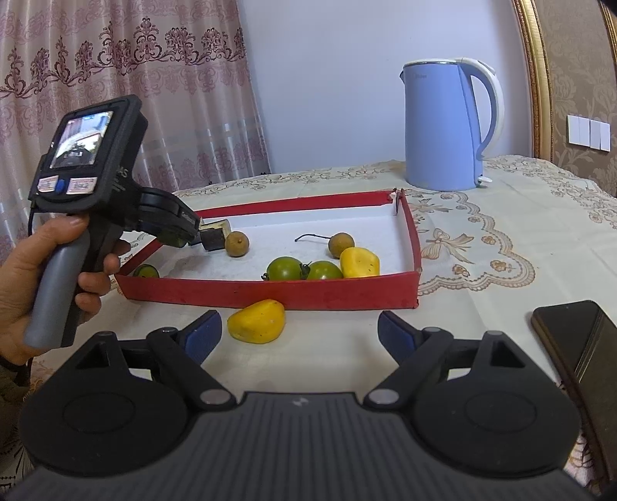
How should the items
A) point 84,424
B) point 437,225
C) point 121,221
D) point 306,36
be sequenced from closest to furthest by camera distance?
point 84,424
point 121,221
point 437,225
point 306,36

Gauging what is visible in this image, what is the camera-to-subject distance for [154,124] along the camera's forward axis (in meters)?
0.968

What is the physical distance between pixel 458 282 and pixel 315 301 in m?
0.127

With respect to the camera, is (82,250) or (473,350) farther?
(82,250)

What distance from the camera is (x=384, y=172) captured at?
1.898 ft

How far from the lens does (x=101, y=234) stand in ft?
0.608

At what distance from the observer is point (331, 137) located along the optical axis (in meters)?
1.240

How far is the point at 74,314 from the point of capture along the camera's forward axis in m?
0.157

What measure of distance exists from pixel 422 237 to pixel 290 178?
0.416 metres

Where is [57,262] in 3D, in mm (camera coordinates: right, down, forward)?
(-163, 11, 142)

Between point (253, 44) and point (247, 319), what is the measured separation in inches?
56.73

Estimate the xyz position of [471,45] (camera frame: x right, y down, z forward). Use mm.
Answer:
(603, -709, 695)

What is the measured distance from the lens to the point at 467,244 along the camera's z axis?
27.8 centimetres

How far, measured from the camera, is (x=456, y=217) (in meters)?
0.339

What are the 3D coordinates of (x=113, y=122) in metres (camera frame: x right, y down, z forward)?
(-0.127, -0.084, 0.152)

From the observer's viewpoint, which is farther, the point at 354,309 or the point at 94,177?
the point at 354,309

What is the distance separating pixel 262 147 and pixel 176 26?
77.5cm

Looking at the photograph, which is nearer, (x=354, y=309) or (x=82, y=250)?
(x=82, y=250)

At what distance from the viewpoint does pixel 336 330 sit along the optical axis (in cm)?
20.6

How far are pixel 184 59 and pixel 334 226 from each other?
1.154 meters

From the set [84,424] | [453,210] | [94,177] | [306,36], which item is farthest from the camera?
[306,36]

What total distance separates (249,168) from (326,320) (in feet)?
4.389

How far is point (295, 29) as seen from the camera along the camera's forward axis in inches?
41.01
